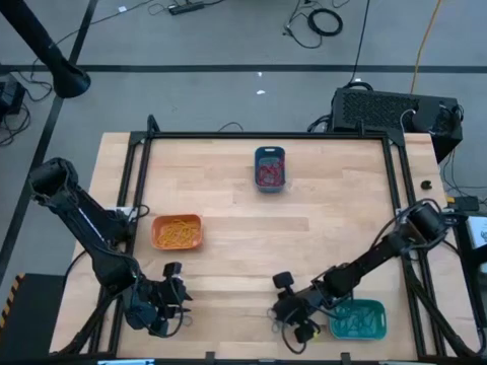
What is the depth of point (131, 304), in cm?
66.8
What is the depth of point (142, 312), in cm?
68.4
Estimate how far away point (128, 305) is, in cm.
66.8
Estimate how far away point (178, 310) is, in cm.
82.8
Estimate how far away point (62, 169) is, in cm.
69.6
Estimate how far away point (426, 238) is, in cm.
67.2
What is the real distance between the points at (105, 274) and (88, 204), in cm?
20.5
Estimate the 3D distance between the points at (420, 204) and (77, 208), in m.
0.720
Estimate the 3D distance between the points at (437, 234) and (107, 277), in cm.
70.1
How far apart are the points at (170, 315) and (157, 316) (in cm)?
3.1
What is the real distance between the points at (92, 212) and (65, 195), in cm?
18.3
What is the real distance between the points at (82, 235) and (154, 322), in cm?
27.6
